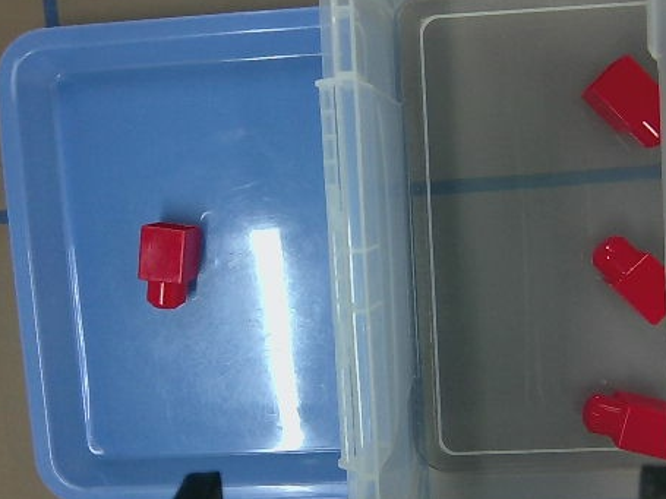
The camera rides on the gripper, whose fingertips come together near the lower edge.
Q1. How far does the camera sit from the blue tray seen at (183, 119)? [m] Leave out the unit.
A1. 0.481

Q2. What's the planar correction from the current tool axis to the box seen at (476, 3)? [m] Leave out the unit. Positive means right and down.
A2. 0.056, -0.184

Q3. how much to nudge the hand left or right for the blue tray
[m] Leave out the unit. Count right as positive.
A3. -0.148

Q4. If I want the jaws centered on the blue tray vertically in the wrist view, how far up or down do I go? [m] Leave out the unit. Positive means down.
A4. -0.108

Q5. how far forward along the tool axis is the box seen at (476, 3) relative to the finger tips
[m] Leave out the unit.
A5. 0.314

